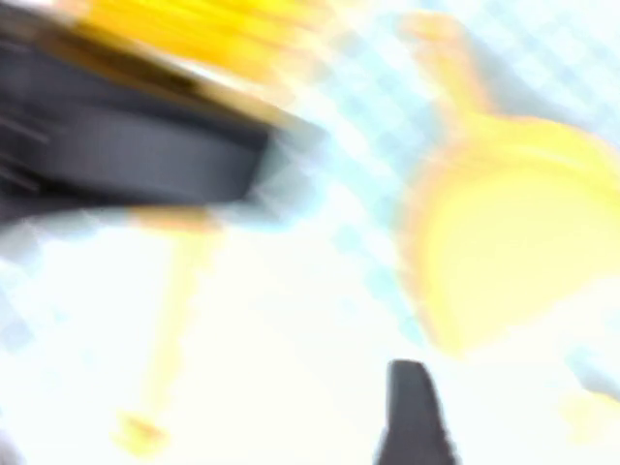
Which object lies further away from the lens, the spot at (574, 368) or the spot at (340, 45)? spot at (340, 45)
Depth of the spot at (148, 91) from the viewer in cm? 14.3
Depth estimate for the spot at (313, 277), please. In cm, please. 46.2
Determine the distance from the spot at (340, 45) to the spot at (563, 200). In cm, please. 22.8
